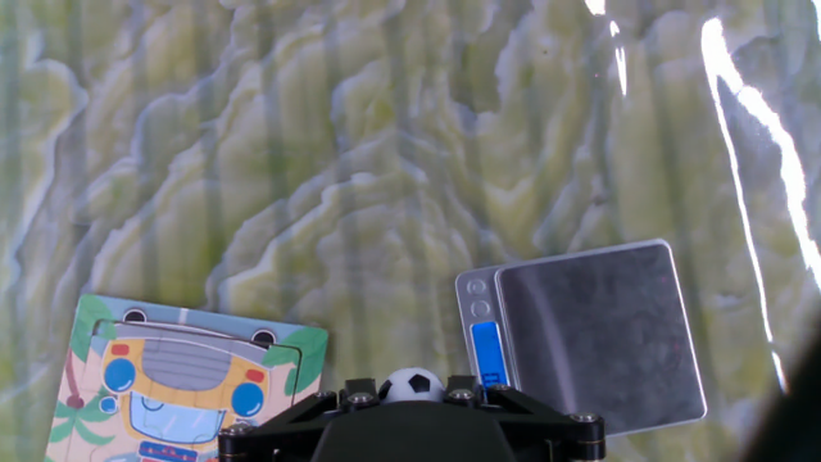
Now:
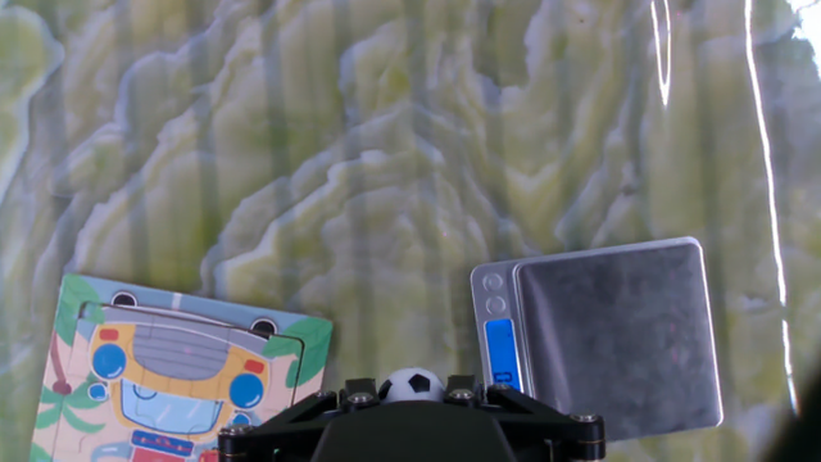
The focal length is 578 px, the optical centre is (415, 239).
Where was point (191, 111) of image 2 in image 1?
[199, 144]
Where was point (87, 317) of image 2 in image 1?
[101, 334]
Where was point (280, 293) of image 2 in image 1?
[279, 306]
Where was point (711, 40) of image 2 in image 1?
[665, 63]
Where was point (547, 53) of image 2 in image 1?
[516, 81]
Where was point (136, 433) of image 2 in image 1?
[144, 444]
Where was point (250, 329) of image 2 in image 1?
[251, 340]
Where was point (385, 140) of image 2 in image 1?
[373, 163]
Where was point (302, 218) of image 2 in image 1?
[298, 237]
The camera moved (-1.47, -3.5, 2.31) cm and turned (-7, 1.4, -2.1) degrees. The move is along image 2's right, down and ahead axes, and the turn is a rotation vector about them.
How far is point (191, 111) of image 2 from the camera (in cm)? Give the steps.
Same point in image 1: (199, 144)
Lens distortion: small
Without the rotation = (199, 144) rotated by (7, -1.4, 2.1) degrees = (181, 60)
Disparity in y = 60 - 111 = -51 px
Pixels from centre = 60 - 239 = -179 px
Depth = (focal length · move down - pixels from centre · move ahead) / disparity = (578 · (-3.5) - (-179) · 2.31) / (-51) = (-2023 - (-413.49)) / (-51) = -1609.51 / (-51) = 31.6 cm
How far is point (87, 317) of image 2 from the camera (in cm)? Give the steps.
Same point in image 1: (101, 334)
Lens distortion: small
Without the rotation = (101, 334) rotated by (7, -1.4, 2.1) degrees = (84, 252)
Disparity in y = 252 - 317 = -65 px
Pixels from centre = 252 - 239 = 13 px
Depth = (focal length · move down - pixels from centre · move ahead) / disparity = (578 · (-3.5) - 13 · 2.31) / (-65) = (-2023 - 30.03) / (-65) = -2053.03 / (-65) = 31.6 cm
